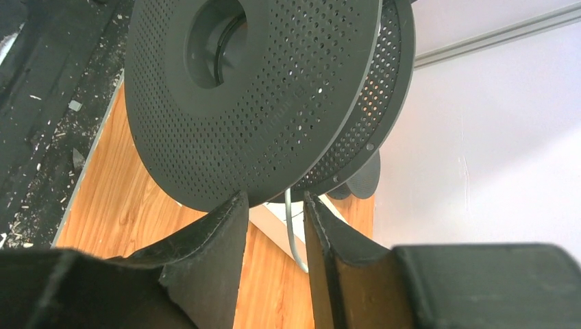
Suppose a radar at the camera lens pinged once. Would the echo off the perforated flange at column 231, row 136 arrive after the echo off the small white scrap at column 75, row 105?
no

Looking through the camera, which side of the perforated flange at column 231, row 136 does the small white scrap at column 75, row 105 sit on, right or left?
left

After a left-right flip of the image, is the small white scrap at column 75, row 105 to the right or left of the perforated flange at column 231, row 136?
right

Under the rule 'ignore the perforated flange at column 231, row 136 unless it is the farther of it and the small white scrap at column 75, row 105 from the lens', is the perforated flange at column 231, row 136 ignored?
yes

